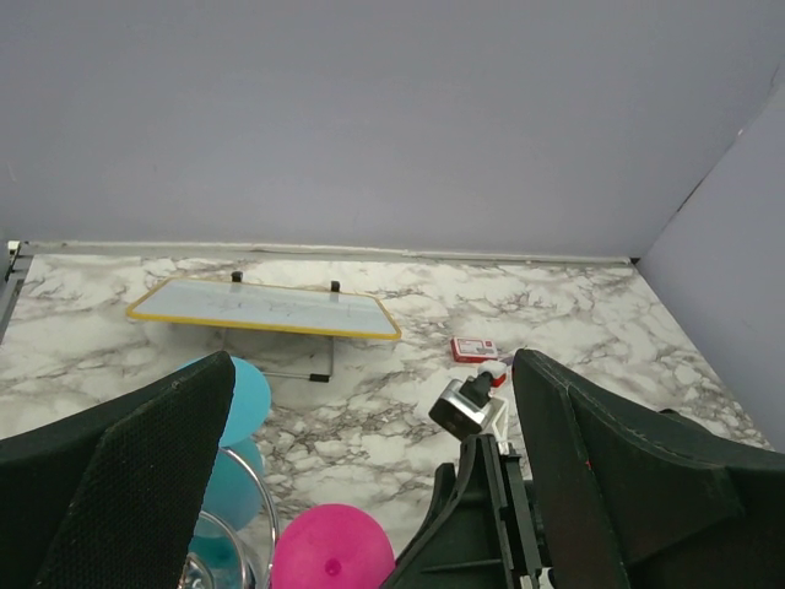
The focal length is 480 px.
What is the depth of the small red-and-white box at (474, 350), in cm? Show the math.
True size ~ 7.5 cm
Endpoints: (451, 350), (497, 350)
Size in the image = 497 - 451 = 46 px
Distance = focal length * true size / size in the image = 480 * 7.5 / 46 = 78.3 cm
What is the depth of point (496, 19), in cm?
62.3
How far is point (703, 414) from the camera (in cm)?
79.3
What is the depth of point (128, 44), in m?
0.552
